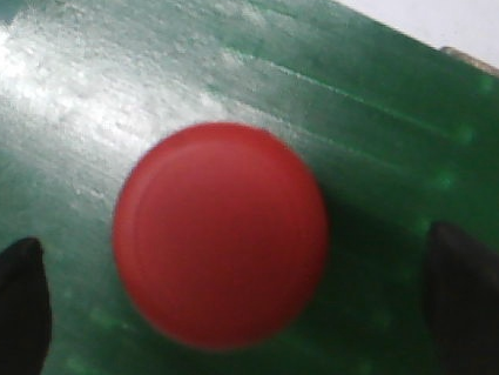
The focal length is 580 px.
> What's the z-distance of the red button from the camera? A rough figure will do. Answer in a sentence.
It's 12 centimeters away.
